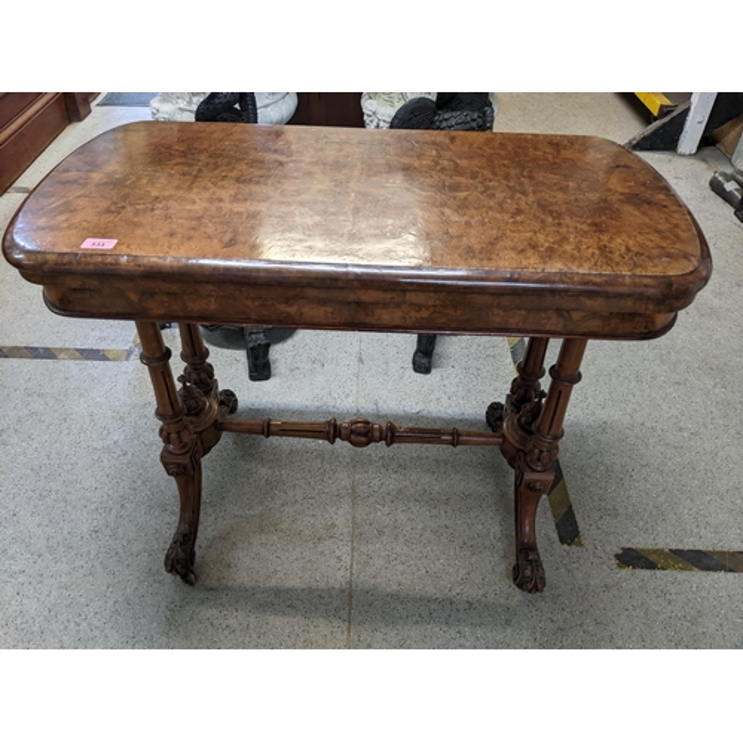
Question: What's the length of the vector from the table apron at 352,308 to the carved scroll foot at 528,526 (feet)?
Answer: 2 ft

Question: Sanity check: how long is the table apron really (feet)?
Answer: 3 ft

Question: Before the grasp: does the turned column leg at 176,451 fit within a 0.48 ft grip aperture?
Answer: yep

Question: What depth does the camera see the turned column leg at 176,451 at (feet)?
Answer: 5 ft

